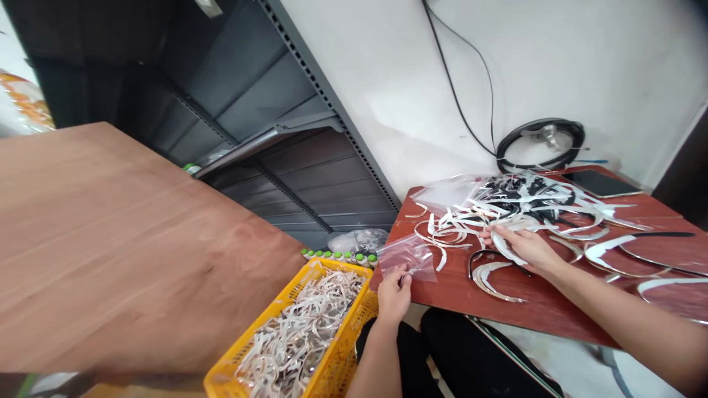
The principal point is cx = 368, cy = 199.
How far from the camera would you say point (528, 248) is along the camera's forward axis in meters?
0.308

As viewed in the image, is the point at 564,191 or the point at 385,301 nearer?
the point at 385,301

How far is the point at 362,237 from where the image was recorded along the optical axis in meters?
1.150

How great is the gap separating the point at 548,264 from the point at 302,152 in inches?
36.62

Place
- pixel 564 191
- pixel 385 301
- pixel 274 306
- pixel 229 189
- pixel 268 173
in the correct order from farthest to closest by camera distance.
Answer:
pixel 229 189, pixel 268 173, pixel 274 306, pixel 564 191, pixel 385 301

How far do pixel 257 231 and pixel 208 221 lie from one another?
0.739ft

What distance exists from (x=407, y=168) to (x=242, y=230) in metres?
0.952

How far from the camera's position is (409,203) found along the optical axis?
0.717m

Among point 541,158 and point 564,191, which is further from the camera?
point 541,158

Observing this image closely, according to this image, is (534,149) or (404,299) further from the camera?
(534,149)

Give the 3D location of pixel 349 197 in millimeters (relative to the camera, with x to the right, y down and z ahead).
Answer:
(-117, -15, 1054)

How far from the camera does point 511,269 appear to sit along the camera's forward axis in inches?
14.30

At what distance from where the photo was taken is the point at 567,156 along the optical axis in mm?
546

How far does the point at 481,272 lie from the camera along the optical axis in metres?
0.362

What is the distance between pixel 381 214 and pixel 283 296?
2.443 feet

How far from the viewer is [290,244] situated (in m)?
1.180

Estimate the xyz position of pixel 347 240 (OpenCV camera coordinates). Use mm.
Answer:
(-145, 366, 1179)

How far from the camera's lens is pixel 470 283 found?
1.212 feet

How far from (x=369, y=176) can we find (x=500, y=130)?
1.698 feet

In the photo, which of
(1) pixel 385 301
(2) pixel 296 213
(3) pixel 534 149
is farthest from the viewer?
(2) pixel 296 213

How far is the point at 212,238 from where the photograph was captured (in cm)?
84.0

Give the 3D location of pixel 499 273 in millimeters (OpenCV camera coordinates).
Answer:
(272, 206, 364)

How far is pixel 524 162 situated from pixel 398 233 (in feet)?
1.752
